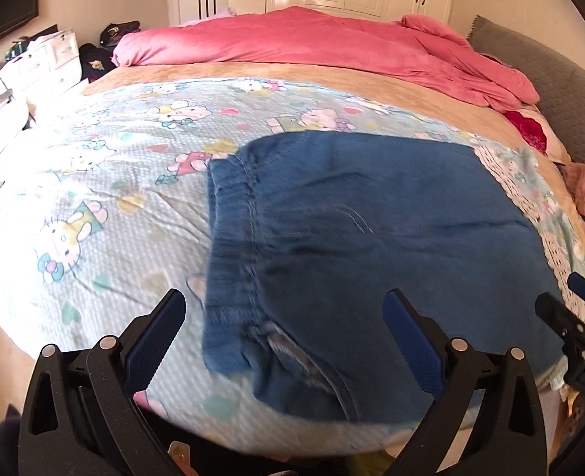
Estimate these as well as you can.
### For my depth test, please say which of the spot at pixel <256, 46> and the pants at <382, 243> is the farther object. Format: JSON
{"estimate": "spot at pixel <256, 46>"}

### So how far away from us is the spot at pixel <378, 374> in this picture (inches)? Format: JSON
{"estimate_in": 5.3}

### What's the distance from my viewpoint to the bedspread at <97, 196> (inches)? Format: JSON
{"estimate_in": 8.7}

